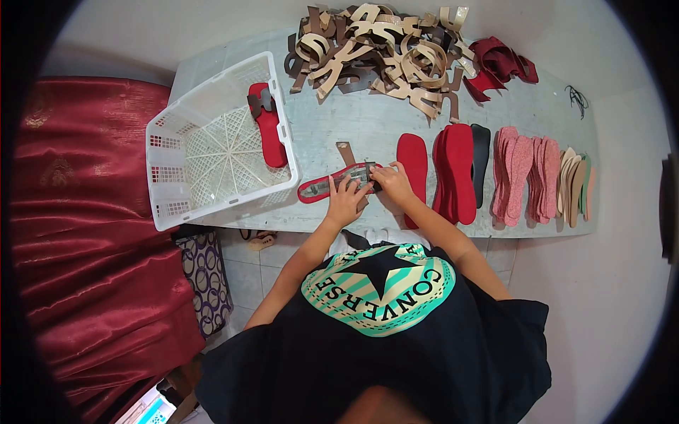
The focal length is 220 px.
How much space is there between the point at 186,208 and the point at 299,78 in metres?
0.551

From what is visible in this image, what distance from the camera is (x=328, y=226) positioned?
49.1 cm

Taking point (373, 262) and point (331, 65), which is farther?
point (331, 65)

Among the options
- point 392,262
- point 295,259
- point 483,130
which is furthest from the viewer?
point 483,130

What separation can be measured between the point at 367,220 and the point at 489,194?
14.89 inches

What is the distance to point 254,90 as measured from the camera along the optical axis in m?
0.481

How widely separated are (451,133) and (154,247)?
116.2 cm

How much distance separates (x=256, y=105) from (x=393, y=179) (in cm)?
40.2

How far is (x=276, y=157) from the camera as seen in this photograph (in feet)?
1.711

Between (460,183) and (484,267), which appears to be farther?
(460,183)

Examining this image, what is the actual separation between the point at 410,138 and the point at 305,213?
341 millimetres

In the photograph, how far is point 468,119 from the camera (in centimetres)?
52.8

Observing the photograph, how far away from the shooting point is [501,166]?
491mm

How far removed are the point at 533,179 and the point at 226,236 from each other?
1724 millimetres

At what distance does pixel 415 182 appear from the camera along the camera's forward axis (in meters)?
0.538

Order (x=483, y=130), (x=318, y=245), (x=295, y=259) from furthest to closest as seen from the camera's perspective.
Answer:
(x=483, y=130)
(x=318, y=245)
(x=295, y=259)

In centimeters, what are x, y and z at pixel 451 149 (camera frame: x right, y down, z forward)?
(25.4, -14.3, 46.4)

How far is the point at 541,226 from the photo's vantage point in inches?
20.33

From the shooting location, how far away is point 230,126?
572mm

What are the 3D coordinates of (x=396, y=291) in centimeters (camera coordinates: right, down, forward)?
(5.6, 9.0, 22.4)

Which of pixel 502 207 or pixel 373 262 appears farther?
pixel 502 207

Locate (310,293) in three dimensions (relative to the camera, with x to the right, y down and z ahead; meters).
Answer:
(-0.038, 0.093, 0.227)

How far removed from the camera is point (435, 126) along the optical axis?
1.779ft
